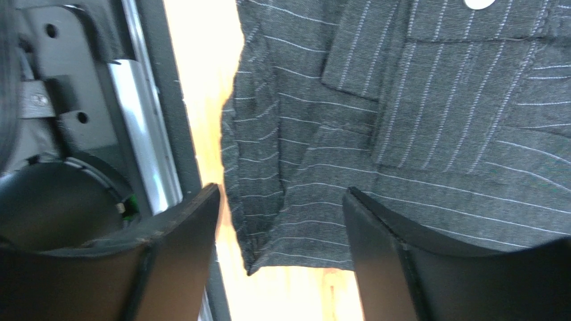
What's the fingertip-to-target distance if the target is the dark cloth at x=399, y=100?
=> 7.2 centimeters
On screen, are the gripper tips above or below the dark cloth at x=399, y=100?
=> below
